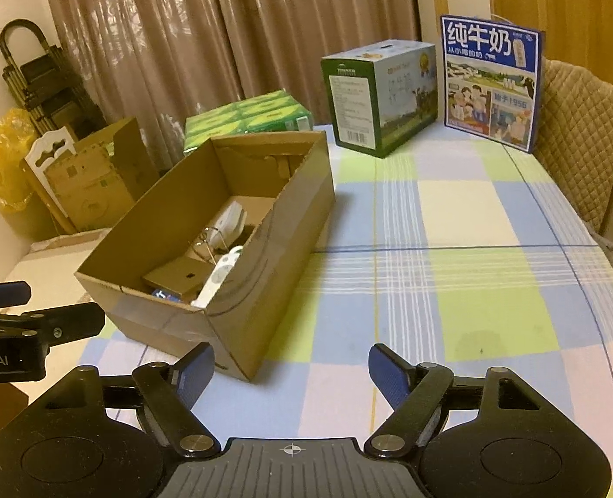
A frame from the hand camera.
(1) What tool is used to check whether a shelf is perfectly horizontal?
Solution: a spirit level
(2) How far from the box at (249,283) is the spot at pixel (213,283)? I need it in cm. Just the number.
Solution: 9.5
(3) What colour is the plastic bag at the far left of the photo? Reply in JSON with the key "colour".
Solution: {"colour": "yellow"}
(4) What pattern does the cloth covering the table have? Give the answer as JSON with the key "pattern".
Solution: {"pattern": "checked"}
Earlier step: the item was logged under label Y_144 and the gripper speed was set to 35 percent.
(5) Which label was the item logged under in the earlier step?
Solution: Y_144
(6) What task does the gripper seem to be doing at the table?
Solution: packing or unpacking an open box
